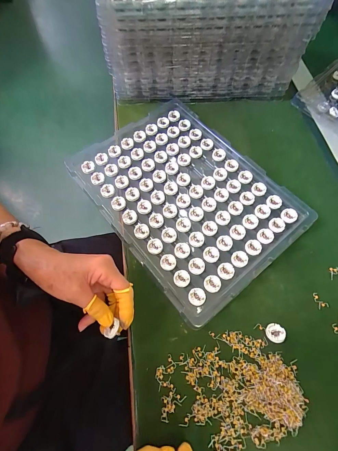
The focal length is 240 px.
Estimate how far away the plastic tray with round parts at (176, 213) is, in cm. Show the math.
Edge pixels: (124, 126), (260, 274)
Actual size ≈ 33.4 cm
Size in pixels = √((260 − 124)² + (274 − 126)²) = 201 px
Depth = focal length × actual size ÷ size in pixels = 240 × 33.4 ÷ 201 = 39.9 cm
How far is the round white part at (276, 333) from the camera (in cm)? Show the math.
Edge pixels: (265, 333), (286, 333)
Actual size ≈ 2.7 cm
Size in pixels = 286 − 265 = 21 px
Depth = focal length × actual size ÷ size in pixels = 240 × 2.7 ÷ 21 = 30.9 cm
